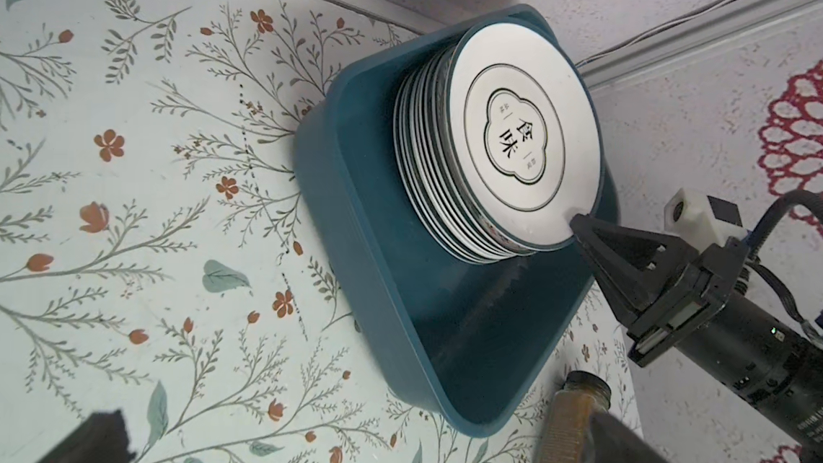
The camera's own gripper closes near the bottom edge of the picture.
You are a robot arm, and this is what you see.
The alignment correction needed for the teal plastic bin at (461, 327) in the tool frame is 0.099 m to the right and 0.217 m down.
